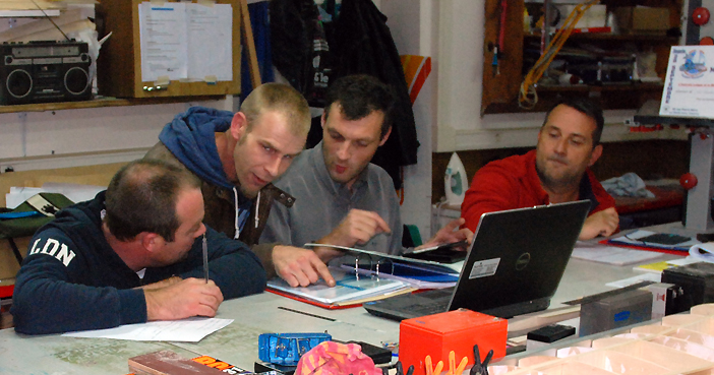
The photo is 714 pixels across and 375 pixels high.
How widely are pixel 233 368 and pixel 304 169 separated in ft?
4.68

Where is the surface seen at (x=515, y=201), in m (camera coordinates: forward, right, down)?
(2.96, 0.61, 0.06)

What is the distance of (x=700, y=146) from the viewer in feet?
11.1

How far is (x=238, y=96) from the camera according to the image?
4.23 metres

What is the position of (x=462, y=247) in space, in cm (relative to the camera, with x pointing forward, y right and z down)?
(257, 35, 20)

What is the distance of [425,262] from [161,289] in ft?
2.51

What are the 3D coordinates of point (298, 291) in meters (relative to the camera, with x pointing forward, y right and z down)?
(2.07, -0.16, 0.28)

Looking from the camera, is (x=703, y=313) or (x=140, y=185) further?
(x=140, y=185)

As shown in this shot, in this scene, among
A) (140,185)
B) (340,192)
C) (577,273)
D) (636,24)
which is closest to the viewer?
(140,185)

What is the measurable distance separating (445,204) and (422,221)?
186 millimetres

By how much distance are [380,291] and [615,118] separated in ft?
12.2

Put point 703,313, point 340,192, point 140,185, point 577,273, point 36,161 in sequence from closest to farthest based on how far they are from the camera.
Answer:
1. point 703,313
2. point 140,185
3. point 577,273
4. point 340,192
5. point 36,161

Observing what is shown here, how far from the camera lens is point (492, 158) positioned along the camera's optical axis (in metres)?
4.66

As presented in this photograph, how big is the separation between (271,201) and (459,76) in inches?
86.4

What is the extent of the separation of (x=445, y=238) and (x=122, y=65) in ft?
6.21

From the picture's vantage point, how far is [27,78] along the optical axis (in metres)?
3.32

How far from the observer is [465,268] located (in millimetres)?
1554

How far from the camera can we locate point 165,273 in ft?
6.84

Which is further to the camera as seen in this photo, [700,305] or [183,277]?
[183,277]

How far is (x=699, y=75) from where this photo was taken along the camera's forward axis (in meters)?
3.10

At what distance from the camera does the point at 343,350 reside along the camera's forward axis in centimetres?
107

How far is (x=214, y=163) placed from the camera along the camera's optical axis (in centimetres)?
232
